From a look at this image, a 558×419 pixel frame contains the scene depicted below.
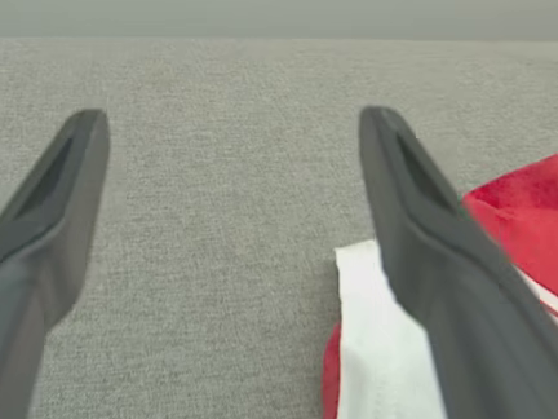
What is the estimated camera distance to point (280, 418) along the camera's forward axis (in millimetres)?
218

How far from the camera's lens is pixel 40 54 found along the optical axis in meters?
0.38

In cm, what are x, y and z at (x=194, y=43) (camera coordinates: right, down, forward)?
(-5.7, -11.3, 41.8)

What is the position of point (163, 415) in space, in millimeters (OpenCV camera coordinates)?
(-37, 64, 210)

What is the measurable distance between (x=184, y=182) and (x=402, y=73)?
190 millimetres

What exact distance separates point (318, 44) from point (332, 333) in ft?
0.84

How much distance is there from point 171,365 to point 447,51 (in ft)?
1.08

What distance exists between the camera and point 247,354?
0.762ft

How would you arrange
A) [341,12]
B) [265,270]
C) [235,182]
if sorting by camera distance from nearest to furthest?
[265,270] → [235,182] → [341,12]

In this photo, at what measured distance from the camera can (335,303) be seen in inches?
10.17

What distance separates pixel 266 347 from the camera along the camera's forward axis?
23.6cm

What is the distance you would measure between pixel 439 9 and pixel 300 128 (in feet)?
1.43

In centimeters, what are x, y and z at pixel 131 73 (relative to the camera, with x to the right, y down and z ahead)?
(-9.0, -8.3, 37.4)

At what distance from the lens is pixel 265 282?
258 millimetres

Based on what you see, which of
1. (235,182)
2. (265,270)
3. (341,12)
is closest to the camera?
(265,270)

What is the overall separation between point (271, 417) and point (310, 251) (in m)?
0.08

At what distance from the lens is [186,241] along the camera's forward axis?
10.55 inches

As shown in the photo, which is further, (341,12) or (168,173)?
(341,12)

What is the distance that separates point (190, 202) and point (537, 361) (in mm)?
226

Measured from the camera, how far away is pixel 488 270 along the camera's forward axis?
0.268 feet

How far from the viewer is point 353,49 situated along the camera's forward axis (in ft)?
1.44

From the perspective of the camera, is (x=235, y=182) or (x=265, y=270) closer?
(x=265, y=270)
